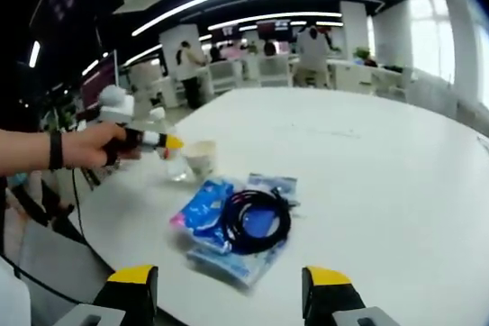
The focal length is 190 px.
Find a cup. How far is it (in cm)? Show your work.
Position in the image: (201, 158)
Opposite edges: (186, 159), (215, 159)
Size in pixels = 215 - 186 = 29 px
Physical size ≈ 5.8 cm
Distance from the camera = focal length × physical size / size in pixels = 190 × 5.8 / 29 = 38.0 cm
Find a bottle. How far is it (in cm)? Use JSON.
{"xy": [175, 162], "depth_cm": 43.3}
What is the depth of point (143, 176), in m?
0.510
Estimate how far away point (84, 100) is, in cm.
62.0
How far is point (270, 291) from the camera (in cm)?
21.4
